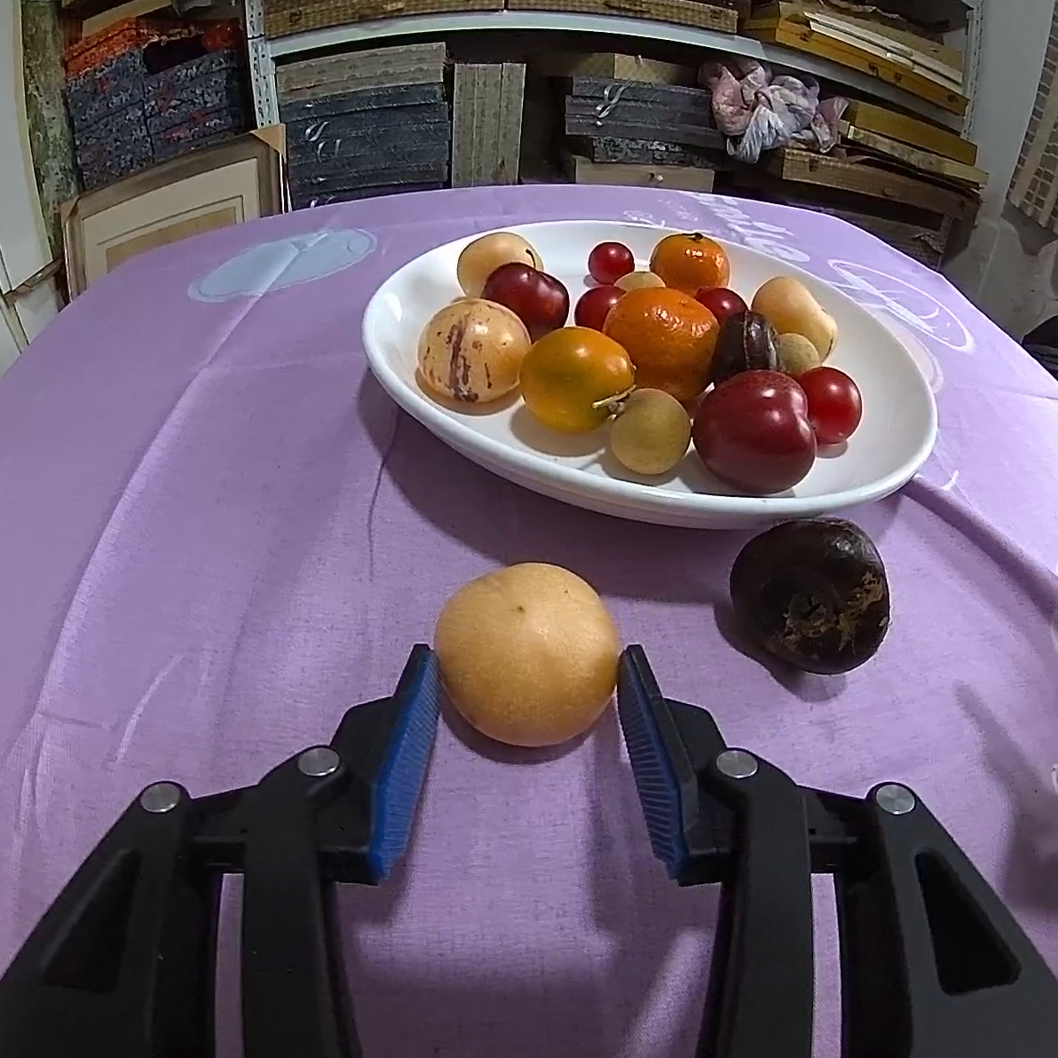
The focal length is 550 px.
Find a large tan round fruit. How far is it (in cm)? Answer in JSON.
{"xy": [529, 643], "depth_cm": 11.8}
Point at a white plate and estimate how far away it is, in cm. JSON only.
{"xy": [864, 355], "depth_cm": 23.6}
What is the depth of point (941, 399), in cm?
25.8
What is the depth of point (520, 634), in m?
0.12
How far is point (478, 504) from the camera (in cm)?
18.9
